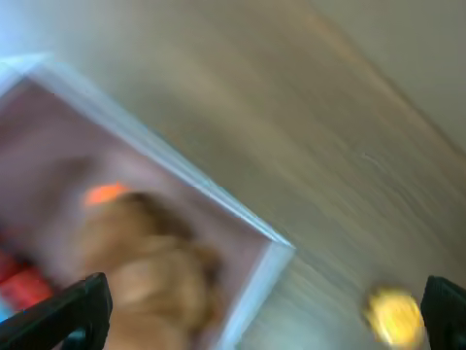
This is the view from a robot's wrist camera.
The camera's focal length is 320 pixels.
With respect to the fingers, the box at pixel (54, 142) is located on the left.
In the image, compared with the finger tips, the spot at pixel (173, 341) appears lower.
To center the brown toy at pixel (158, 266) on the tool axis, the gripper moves 6.8 centimetres to the left and 6.1 centimetres down.
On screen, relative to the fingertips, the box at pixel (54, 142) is higher.
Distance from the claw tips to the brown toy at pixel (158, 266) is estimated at 12.1 centimetres.
